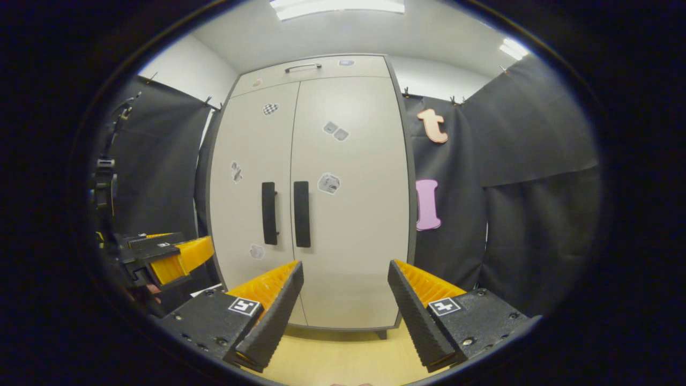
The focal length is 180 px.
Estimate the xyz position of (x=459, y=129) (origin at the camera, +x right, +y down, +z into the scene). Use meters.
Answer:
(0.768, -0.511, 0.868)

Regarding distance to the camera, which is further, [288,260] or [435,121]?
[435,121]

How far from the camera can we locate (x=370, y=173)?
34.4cm

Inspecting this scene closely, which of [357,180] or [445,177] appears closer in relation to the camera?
[357,180]

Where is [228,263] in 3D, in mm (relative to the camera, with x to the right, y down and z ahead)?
(-322, 209, 363)

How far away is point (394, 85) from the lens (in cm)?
34.7

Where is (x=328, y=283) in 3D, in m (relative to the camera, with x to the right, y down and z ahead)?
(-0.035, 0.226, 0.348)

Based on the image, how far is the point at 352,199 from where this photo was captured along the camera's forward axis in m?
0.346

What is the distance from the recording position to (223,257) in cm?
36.3

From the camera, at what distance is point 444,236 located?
86.4cm

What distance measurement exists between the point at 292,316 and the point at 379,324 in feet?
0.793

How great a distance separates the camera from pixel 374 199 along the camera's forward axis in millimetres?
342

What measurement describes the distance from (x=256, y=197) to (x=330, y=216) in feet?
0.585

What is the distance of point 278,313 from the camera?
7.4 centimetres

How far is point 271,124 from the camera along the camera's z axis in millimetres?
363

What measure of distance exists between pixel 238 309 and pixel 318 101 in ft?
1.471

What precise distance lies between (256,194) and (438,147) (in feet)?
3.227

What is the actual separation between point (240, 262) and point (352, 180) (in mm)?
372

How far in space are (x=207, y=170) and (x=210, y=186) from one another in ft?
0.180

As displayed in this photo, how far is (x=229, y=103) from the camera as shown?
0.369 meters

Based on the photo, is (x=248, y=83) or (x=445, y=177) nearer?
(x=248, y=83)
